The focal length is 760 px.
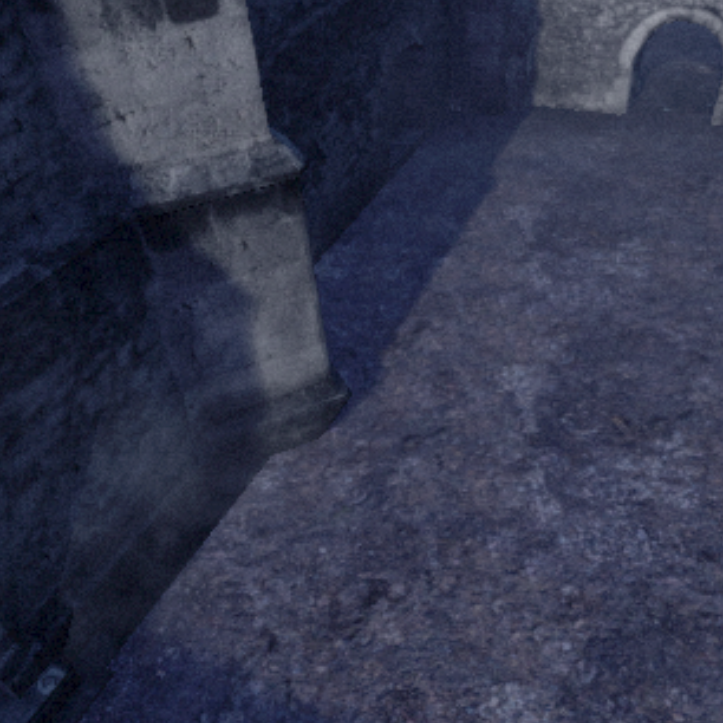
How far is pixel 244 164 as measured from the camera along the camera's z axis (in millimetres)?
5345

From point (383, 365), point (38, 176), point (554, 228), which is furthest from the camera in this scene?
point (554, 228)

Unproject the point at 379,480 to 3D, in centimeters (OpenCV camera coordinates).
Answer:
(16, 101, 619)

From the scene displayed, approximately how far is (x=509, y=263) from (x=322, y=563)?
14.9 feet

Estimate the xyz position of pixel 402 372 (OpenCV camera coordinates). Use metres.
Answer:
(0.41, 0.14, 7.33)

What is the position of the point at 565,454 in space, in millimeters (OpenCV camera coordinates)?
(1711, 801, 6203)

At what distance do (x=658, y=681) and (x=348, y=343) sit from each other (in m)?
4.40

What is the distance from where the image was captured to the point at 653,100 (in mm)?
12148

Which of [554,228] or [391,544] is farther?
[554,228]

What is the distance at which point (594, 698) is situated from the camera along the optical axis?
14.7 ft

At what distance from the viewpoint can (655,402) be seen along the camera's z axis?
6598 millimetres

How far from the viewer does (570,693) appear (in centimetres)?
452

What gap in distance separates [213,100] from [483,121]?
308 inches

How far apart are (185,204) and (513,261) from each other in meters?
4.59

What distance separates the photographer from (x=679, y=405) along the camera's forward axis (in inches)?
257

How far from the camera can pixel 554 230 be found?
9.22 m

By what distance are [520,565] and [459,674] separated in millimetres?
990

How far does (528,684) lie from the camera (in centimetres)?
460

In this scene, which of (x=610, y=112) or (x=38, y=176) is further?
(x=610, y=112)

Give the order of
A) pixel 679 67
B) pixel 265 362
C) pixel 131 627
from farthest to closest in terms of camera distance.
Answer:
pixel 679 67 > pixel 265 362 > pixel 131 627

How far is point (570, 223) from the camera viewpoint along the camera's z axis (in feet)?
30.6

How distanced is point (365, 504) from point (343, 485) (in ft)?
0.95

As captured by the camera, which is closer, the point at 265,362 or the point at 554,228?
the point at 265,362
